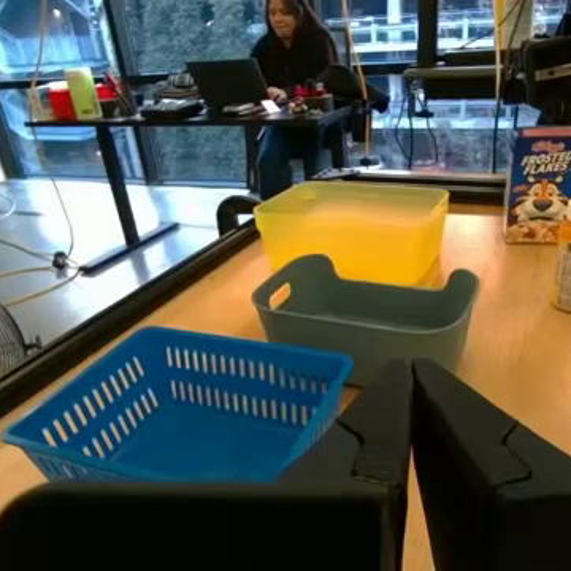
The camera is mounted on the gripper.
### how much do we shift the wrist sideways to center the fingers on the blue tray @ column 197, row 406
Left by 0.121 m

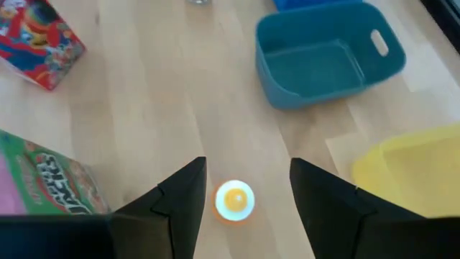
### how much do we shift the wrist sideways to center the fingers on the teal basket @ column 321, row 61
Right by 0.113 m

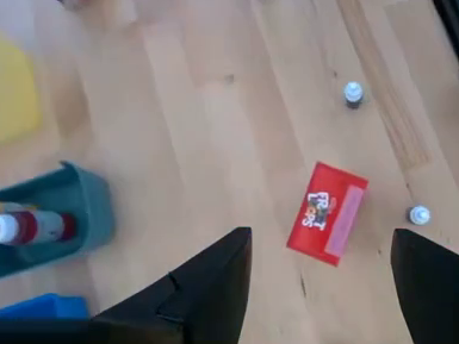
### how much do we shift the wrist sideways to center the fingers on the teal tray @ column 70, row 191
Left by 0.272 m

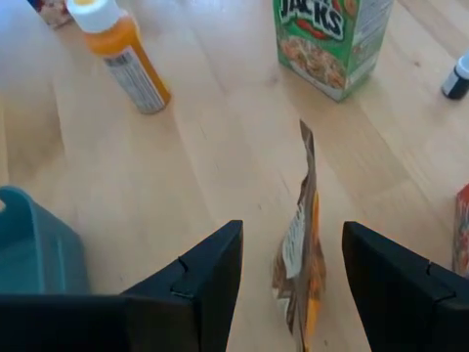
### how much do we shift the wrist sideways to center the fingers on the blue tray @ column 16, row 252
Left by 0.186 m

